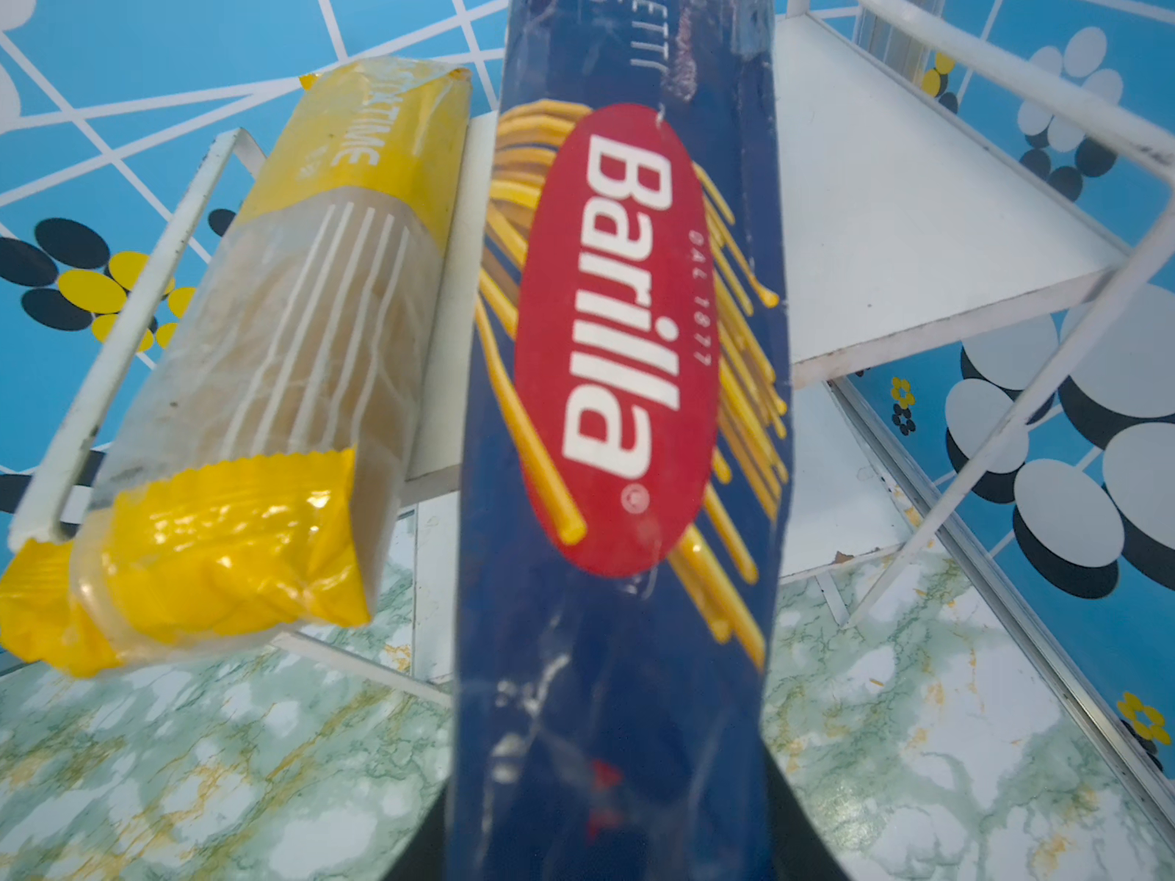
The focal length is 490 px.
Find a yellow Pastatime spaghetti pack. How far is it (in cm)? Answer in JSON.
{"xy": [230, 539], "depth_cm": 8.9}
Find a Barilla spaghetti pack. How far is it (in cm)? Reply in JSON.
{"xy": [626, 111], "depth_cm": 9.1}
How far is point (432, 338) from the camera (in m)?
0.162
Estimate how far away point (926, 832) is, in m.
0.323
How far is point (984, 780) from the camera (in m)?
0.331
